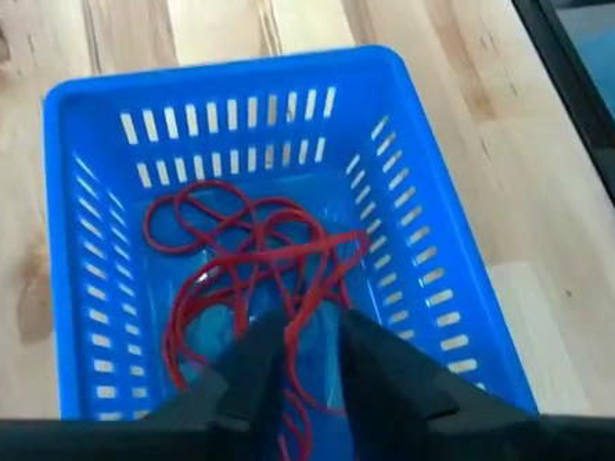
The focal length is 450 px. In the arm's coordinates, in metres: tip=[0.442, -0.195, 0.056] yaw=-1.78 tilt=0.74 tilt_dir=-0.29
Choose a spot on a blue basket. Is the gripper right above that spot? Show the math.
Blue basket: pixel (301, 126)
Going straight down, the gripper lands at: (291, 366)
Offset right in the picture: about 0.002 m
Offset up in the picture: about 0.083 m
Picture right, in the arm's axes = (cos(yaw), sin(yaw)) = (cos(-1.78), sin(-1.78)) = (-0.208, -0.978)
Picture up, in the arm's axes = (-sin(yaw), cos(yaw)) = (0.978, -0.208)
Move = offset right * picture right + offset up * picture up = 0.002 * (-0.208, -0.978) + 0.083 * (0.978, -0.208) = (0.081, -0.019) m
Goal = tip + move = (0.442, -0.195) + (0.081, -0.019) = (0.523, -0.214) m
Distance to move = sqrt(0.081^2 + (-0.019)^2) = 0.083 m
Lined up (within 0.02 m)? 0.083 >= 0.02, so no
